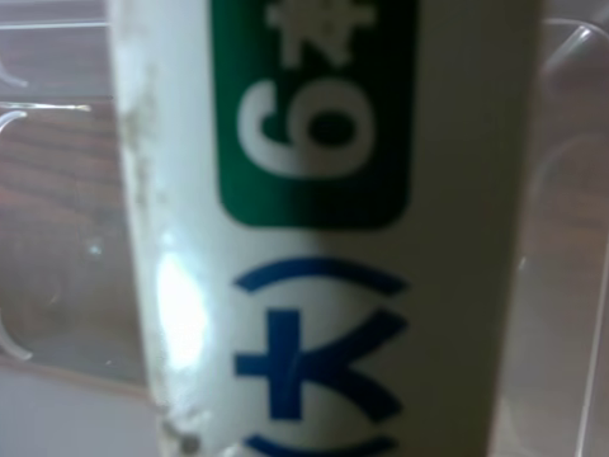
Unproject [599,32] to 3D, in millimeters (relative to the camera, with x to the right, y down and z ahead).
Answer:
(117, -78, 158)

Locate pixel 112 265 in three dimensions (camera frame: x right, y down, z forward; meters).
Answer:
(-0.107, 0.021, 0.231)

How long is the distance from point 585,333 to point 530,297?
27 millimetres

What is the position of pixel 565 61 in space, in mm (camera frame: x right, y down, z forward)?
(106, -68, 163)

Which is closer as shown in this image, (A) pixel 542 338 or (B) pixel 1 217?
(A) pixel 542 338

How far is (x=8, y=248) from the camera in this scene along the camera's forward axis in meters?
0.248

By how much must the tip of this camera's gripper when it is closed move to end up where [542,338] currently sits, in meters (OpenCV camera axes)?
(0.103, 0.014, 0.083)

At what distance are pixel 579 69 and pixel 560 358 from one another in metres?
0.122

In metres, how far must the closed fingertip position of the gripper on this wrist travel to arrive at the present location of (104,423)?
0.209

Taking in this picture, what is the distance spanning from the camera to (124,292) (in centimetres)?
23.1

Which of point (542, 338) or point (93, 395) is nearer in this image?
point (542, 338)

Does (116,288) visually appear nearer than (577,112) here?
No

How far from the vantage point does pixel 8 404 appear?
0.263 metres

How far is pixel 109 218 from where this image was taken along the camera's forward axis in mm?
227

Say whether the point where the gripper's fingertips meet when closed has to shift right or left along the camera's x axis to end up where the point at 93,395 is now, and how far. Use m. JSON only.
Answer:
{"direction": "left", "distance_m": 0.127}

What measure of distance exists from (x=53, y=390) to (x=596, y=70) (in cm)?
32.8

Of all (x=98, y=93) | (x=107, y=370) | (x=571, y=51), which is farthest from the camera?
(x=107, y=370)

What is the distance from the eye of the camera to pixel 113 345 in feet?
0.779

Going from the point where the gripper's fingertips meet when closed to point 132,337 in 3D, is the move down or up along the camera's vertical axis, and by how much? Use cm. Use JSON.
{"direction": "down", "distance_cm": 2.7}

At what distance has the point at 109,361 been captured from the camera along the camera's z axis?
0.786 feet

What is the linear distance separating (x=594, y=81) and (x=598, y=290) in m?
0.086

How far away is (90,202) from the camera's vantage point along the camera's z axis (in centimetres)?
22.9

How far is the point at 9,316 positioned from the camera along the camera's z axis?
0.255 m

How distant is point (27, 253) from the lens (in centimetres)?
24.5

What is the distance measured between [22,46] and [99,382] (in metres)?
0.195

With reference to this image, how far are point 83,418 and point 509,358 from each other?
0.793 ft

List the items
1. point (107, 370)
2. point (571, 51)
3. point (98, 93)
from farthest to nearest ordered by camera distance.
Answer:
point (107, 370)
point (98, 93)
point (571, 51)
